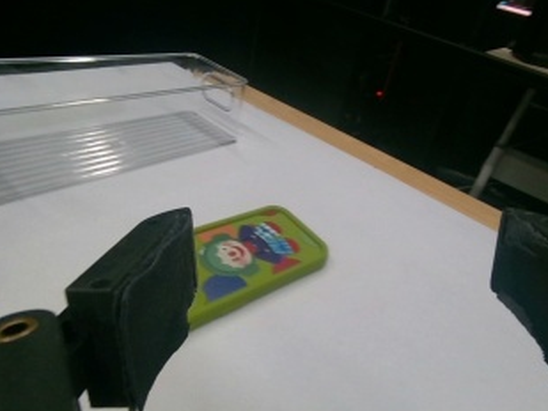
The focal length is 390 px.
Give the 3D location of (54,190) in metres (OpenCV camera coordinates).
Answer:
(-0.179, -0.012, 0.332)

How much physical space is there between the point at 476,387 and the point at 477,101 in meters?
1.54

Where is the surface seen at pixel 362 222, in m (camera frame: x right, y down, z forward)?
(0.087, 0.016, 0.368)

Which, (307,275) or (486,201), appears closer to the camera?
(307,275)

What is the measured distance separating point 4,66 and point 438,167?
1.64 meters

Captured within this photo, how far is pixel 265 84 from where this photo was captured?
179.1 cm

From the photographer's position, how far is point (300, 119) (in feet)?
1.97

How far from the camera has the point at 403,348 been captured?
25.3 centimetres

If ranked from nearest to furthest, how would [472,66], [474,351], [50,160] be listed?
[474,351]
[50,160]
[472,66]

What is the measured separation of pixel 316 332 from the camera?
0.834 feet

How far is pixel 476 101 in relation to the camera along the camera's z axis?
1.50 metres

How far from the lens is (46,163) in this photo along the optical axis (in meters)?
0.35

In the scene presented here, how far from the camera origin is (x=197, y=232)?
30.1 centimetres

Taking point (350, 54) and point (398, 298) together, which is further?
point (350, 54)

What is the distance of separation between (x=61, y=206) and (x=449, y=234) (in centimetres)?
34.8

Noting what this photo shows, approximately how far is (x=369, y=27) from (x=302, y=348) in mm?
1113

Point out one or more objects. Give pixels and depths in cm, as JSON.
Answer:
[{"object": "case", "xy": [245, 257], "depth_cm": 28.5}]

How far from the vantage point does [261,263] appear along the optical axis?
0.927 ft
